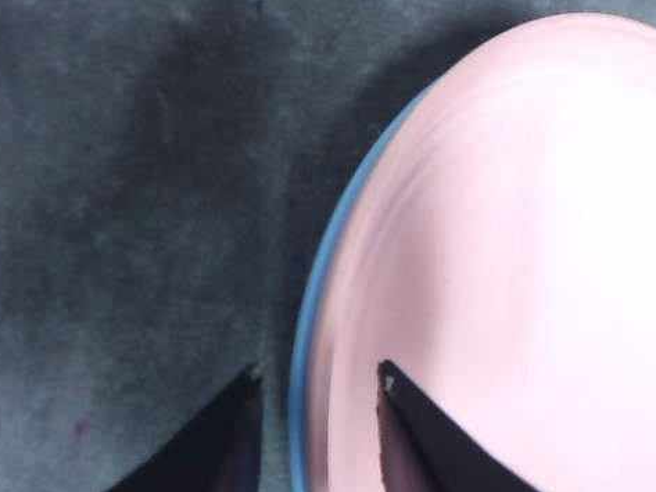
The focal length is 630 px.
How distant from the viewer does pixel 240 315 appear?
0.154 m

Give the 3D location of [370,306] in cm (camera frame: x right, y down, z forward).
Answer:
(1.1, 1.5, 16.0)

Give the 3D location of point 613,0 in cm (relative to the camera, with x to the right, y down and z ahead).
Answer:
(10.2, -8.8, 22.5)

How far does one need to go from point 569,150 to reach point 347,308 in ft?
0.314

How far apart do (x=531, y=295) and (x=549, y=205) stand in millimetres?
29

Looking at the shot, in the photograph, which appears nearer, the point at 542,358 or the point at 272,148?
the point at 272,148

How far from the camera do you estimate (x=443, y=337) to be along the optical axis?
173 millimetres

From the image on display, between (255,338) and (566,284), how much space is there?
0.336ft

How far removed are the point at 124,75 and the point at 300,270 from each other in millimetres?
63

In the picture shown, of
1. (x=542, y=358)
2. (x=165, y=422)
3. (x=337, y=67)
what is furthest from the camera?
(x=542, y=358)

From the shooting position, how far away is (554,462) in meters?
0.192

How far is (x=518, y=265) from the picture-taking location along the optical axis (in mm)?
189

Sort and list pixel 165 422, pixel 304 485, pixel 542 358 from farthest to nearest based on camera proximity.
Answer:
1. pixel 542 358
2. pixel 165 422
3. pixel 304 485

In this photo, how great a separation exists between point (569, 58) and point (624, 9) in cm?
6.4

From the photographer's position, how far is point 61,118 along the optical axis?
13.9cm

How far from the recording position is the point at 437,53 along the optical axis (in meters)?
0.188

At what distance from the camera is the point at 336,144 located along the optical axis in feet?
0.557

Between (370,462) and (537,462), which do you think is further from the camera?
(537,462)

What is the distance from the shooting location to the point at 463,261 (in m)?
0.179

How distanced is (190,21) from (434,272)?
0.298 ft

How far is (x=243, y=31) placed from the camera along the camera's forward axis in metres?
0.160

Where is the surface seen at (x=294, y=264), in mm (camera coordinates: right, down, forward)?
(-9, 5, 161)

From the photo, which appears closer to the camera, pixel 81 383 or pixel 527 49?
pixel 81 383
